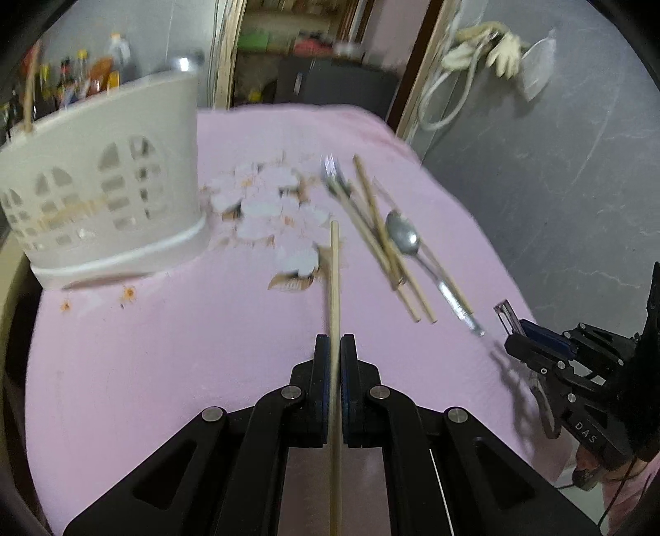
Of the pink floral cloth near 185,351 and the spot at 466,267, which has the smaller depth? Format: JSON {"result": "pink floral cloth near 185,351"}
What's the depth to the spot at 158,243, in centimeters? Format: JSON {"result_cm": 14.6}
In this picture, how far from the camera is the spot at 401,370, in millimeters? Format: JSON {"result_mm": 154}
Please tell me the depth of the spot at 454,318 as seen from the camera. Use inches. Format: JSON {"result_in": 7.6}
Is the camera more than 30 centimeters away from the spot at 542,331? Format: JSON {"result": false}
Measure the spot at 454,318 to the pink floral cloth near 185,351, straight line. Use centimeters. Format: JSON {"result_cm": 20.1}
